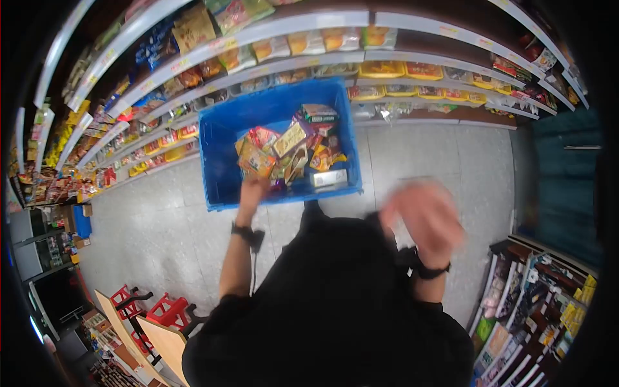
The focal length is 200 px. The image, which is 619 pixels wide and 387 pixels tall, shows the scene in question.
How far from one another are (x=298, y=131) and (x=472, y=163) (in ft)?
5.257

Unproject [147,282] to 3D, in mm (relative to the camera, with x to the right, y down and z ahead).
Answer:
(-2017, 1062, 1703)

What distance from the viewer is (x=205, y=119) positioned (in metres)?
0.696

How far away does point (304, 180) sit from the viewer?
920mm

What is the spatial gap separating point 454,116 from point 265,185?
2.454 meters

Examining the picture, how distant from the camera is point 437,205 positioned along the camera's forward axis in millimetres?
162

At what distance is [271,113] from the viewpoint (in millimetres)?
793

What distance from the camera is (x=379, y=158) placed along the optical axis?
1.332 m

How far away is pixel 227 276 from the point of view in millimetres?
412

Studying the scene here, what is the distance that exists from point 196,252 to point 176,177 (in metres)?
0.698

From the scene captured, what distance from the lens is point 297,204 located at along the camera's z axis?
1.477 m

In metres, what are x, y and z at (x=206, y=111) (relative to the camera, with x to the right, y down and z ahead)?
(-0.406, -0.352, 0.671)

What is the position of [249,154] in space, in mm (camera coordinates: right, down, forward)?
(-261, -199, 860)

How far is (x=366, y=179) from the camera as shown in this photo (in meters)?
1.377

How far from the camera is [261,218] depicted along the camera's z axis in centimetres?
147.8

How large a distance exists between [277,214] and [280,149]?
0.728 meters
